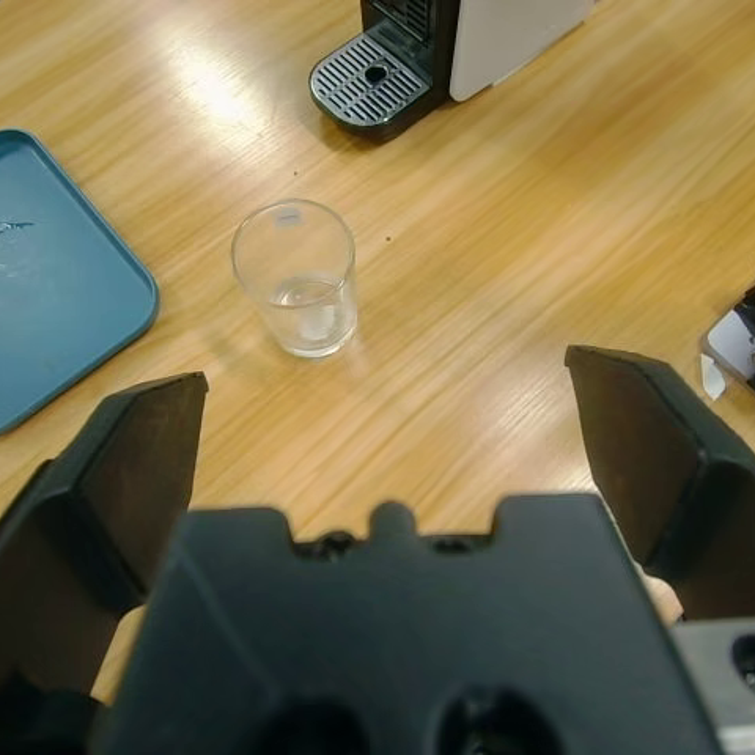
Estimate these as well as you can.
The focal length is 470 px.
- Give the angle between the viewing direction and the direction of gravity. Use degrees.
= 19
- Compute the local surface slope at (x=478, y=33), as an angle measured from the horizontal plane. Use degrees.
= 89
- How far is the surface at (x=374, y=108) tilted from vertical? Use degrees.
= 89
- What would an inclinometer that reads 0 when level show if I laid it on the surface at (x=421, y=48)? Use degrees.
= 89
